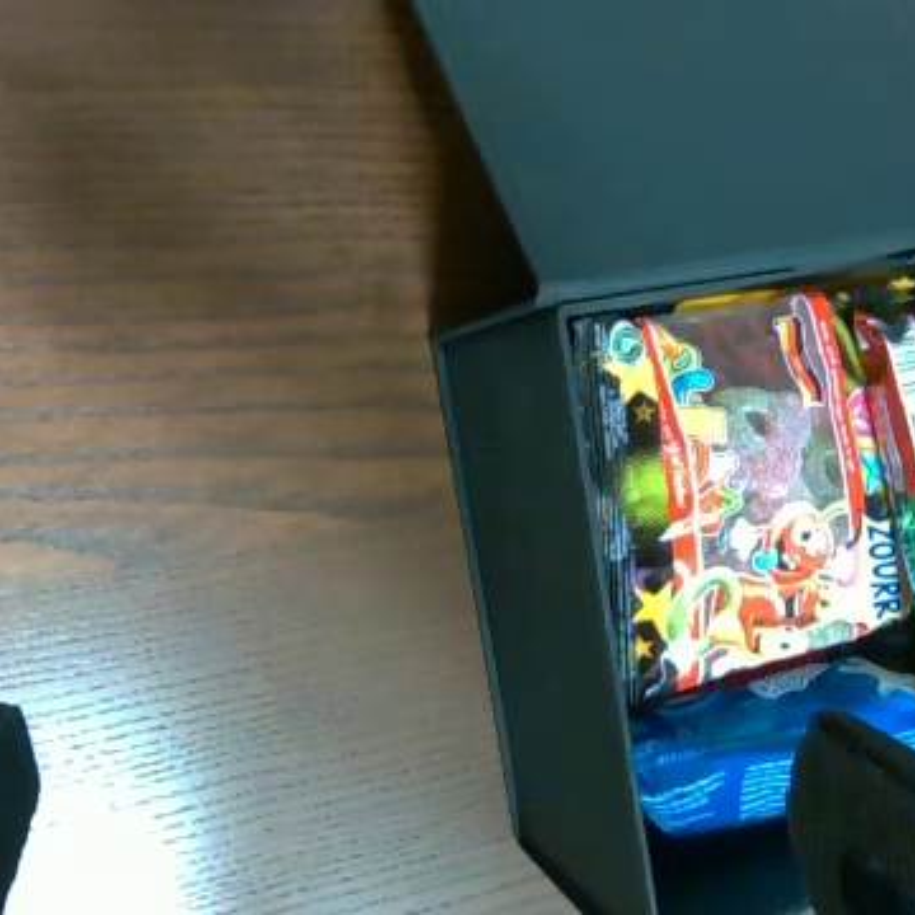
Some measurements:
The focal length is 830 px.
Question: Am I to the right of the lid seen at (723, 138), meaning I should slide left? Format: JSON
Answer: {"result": false}

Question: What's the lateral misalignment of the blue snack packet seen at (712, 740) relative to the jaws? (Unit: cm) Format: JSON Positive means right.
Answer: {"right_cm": 9}

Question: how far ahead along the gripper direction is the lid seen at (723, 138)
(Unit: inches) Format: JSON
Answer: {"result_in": 7}

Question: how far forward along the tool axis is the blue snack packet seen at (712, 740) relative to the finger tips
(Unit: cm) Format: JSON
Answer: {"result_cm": 11}

